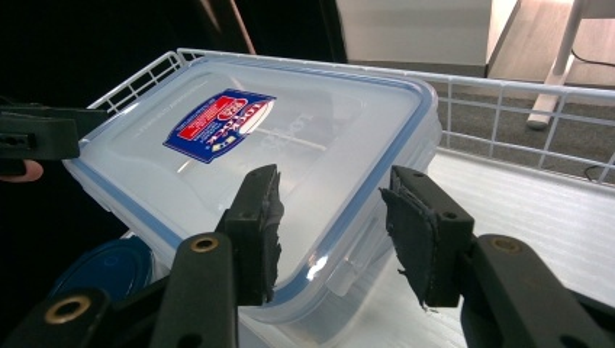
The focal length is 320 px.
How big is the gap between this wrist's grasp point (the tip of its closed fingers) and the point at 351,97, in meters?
0.07

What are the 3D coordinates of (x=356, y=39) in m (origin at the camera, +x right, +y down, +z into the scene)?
(0.288, -0.786, 1.847)

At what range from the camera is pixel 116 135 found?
20.5 centimetres

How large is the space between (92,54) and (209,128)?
112.5 centimetres

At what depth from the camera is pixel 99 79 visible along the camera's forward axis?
1.06 meters

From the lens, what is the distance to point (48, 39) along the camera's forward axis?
93.5 cm

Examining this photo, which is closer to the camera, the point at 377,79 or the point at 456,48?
the point at 377,79

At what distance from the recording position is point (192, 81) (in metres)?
0.23

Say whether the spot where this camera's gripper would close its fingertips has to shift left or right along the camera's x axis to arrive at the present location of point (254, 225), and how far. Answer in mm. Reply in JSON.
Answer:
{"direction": "left", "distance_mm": 20}

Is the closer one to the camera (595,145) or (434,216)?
(434,216)

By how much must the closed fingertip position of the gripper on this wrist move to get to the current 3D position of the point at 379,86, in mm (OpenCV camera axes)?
(28, -51, 48)

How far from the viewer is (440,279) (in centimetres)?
7.5

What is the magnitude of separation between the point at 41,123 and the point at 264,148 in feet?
0.42

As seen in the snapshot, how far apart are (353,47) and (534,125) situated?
1.07 m

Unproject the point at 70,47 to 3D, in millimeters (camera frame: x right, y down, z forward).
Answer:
(-740, -396, 979)

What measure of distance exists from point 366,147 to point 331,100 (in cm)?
5.3

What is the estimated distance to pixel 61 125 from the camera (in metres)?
0.18

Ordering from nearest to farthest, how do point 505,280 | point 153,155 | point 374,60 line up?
1. point 505,280
2. point 153,155
3. point 374,60

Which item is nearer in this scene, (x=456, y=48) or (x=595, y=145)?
(x=595, y=145)

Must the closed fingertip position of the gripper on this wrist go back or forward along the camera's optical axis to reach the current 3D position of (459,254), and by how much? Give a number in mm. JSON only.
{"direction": "back", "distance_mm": 39}

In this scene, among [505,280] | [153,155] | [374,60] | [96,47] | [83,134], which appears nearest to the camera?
[505,280]

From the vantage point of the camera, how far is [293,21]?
1.34 m

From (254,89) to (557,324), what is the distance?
18.4 centimetres

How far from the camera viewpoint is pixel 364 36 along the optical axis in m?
1.80

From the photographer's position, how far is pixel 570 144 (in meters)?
1.19

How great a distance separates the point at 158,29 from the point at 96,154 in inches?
47.36

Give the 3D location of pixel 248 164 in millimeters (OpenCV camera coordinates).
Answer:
(-28, -4, 153)
